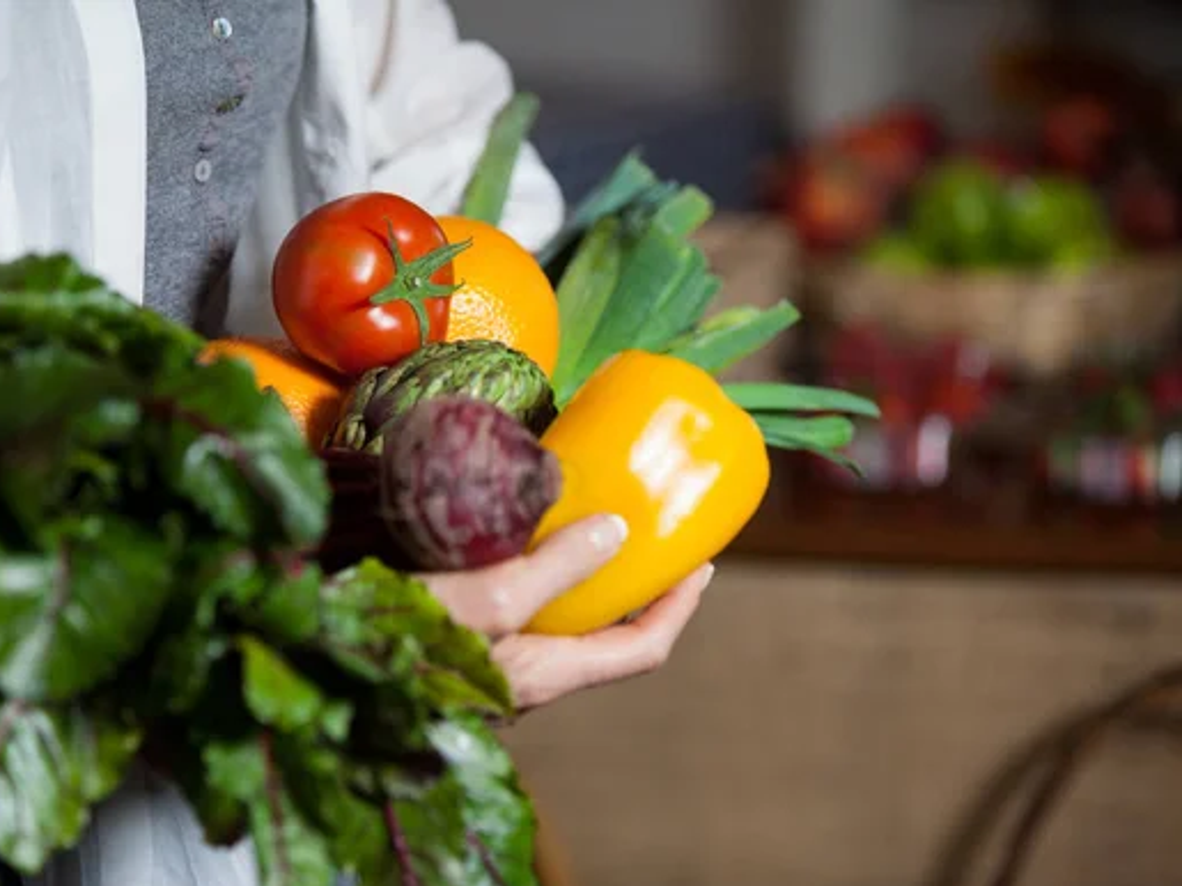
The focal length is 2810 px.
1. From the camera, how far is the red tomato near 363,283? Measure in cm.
Maybe 107.7cm.
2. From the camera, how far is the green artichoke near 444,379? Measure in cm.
Maybe 103.5cm.
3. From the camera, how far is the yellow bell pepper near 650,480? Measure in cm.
Maybe 104.4cm.
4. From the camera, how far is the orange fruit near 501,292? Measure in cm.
Maybe 113.2cm.
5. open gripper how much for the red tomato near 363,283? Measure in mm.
Approximately 72mm.
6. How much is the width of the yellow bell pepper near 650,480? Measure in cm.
8.3cm wide.
